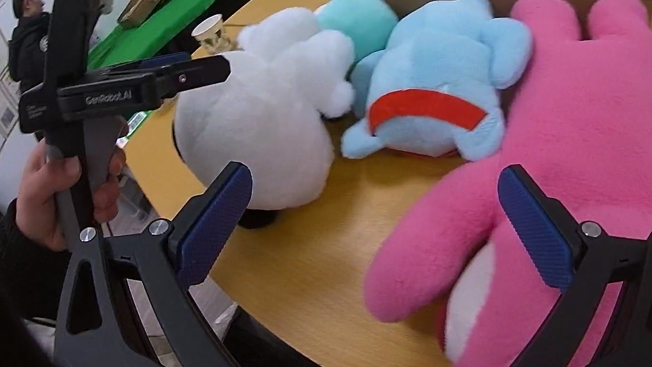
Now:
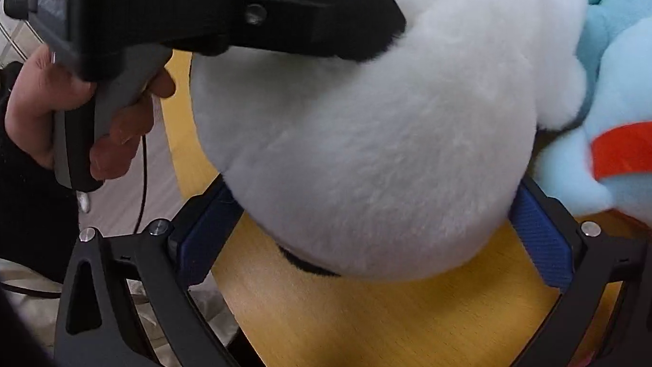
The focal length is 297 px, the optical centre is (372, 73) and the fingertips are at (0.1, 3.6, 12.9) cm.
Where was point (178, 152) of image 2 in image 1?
[154, 188]
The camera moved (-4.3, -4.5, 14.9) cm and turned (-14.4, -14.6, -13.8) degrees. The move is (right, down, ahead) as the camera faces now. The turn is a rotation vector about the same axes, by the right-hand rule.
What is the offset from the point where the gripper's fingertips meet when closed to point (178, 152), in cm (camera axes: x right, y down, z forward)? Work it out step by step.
In image 1: (154, 188)
Lens distortion: too large to triangulate
Depth by eye ≈ 23.7 cm
Right of the camera ≈ -19.1 cm
Down from the camera ≈ 7.7 cm
Offset = (right, down, depth) − fingertips = (-19.1, 7.7, 23.7) − (0.1, 3.6, 12.9) = (-19.2, 4.1, 10.8) cm
Would closing now pinch that exact spot? no
